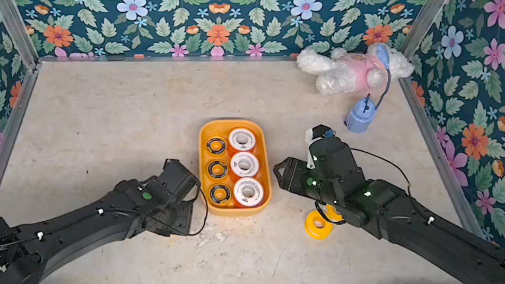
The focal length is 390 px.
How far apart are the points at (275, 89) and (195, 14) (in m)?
0.33
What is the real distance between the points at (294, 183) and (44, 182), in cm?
60.5
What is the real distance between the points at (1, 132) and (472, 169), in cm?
125.4
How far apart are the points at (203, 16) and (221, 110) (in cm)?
28.2
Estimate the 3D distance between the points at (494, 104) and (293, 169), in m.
0.53
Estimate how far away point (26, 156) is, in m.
1.01
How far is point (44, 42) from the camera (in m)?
1.22
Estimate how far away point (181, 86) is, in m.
1.16
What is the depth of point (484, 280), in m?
0.46
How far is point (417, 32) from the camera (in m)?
1.14
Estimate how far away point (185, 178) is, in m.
0.69
